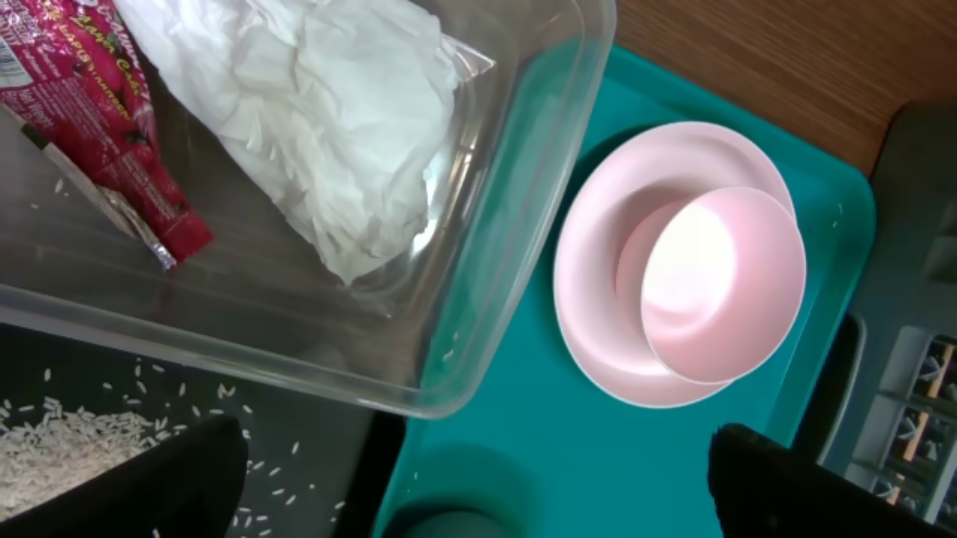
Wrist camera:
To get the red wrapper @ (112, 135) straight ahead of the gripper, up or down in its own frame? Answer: Up
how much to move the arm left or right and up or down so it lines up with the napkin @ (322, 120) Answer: Left by 7.1 centimetres; up by 3.7 centimetres
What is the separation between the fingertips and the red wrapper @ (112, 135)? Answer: Roughly 20.7 centimetres
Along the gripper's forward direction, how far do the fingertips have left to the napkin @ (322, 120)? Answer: Roughly 15.6 centimetres
